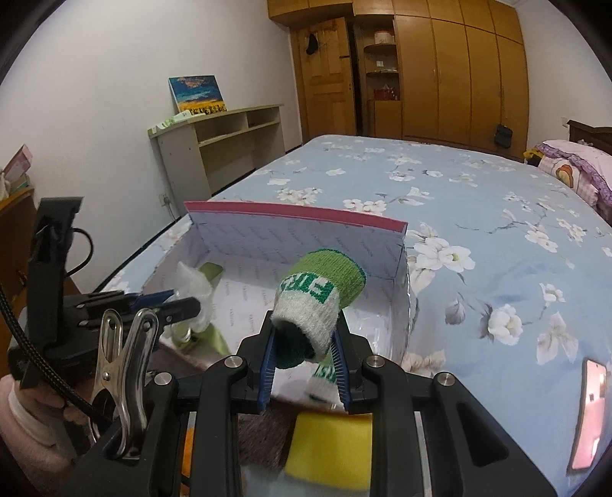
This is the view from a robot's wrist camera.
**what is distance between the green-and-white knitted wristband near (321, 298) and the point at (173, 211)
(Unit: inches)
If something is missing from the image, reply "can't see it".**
About 66.1 inches

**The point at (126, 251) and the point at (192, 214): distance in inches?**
About 50.9 inches

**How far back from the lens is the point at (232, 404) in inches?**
About 2.4 inches

